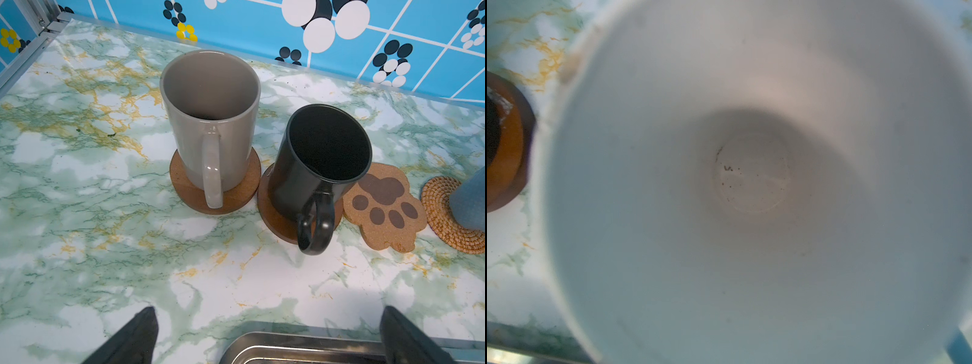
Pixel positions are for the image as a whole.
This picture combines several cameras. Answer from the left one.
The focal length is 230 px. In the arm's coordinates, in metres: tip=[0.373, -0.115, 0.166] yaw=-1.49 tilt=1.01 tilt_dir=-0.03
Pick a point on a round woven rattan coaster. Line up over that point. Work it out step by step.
Round woven rattan coaster: at (441, 211)
Where the gripper would land: (237, 327)
Gap right in the image: about 0.273 m
Gap up in the image: about 0.129 m
Image right, in the arm's axes = (cos(yaw), sin(yaw)) = (cos(-1.49), sin(-1.49)) = (0.081, -0.997)
Image up, in the arm's axes = (-sin(yaw), cos(yaw)) = (0.997, 0.081)
Move = gap right * image right + gap up * image up = 0.273 * (0.081, -0.997) + 0.129 * (0.997, 0.081) = (0.151, -0.262) m
Target = tip + move = (0.373, -0.115) + (0.151, -0.262) = (0.524, -0.377) m
Distance to move = sqrt(0.151^2 + (-0.262)^2) = 0.302 m
Lined up before the move (within 0.02 m)? 0.302 >= 0.02, so no
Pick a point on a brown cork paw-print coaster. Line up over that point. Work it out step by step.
Brown cork paw-print coaster: at (383, 208)
Where the gripper would land: (237, 327)
Gap right in the image: about 0.182 m
Gap up in the image: about 0.128 m
Image right, in the arm's axes = (cos(yaw), sin(yaw)) = (cos(-1.49), sin(-1.49)) = (0.081, -0.997)
Image up, in the arm's axes = (-sin(yaw), cos(yaw)) = (0.997, 0.081)
Move = gap right * image right + gap up * image up = 0.182 * (0.081, -0.997) + 0.128 * (0.997, 0.081) = (0.142, -0.171) m
Target = tip + move = (0.373, -0.115) + (0.142, -0.171) = (0.515, -0.286) m
Distance to move = sqrt(0.142^2 + (-0.171)^2) = 0.222 m
Lined up before the move (within 0.02 m)? 0.222 >= 0.02, so no
